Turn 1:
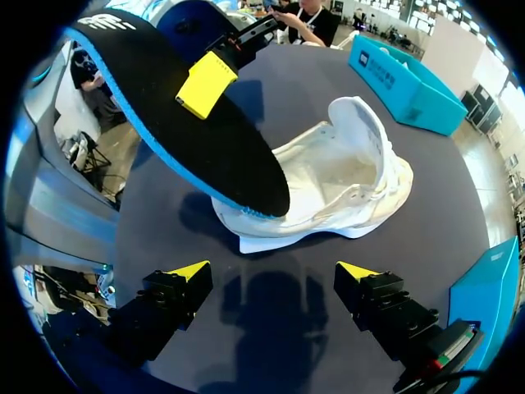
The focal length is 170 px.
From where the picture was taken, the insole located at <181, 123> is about 2.6 inches away.
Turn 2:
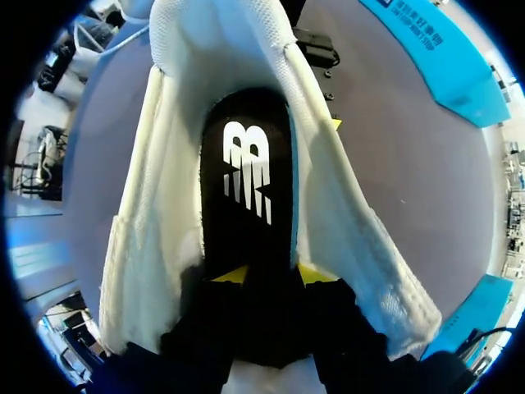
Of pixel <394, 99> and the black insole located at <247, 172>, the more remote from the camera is pixel <394, 99>.
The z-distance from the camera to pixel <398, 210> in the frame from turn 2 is 5.4 inches.
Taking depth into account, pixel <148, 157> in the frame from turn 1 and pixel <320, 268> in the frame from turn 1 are 15.2 inches apart.
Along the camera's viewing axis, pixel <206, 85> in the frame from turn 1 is 2.9 inches out.
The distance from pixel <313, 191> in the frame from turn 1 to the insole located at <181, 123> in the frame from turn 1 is 6.0 inches.
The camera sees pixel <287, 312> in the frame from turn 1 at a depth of 7.4 inches.
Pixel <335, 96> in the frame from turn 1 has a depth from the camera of 13.8 inches.
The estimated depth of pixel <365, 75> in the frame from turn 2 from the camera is 5.4 inches.
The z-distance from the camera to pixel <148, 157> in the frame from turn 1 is 11.4 inches.
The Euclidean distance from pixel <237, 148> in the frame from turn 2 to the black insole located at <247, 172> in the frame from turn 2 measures 0.6 inches.
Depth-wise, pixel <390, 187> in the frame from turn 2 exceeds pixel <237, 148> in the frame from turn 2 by 1.7 inches.
